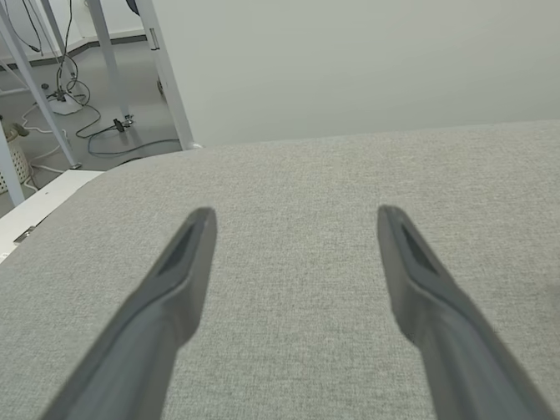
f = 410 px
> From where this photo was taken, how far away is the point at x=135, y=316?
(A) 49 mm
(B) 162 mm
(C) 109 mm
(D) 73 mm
D
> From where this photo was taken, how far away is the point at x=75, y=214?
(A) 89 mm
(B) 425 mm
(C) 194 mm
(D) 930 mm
B
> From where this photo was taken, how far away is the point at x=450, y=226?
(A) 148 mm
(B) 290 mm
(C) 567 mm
B
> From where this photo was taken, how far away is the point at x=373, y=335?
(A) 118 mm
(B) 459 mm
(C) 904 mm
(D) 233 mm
D
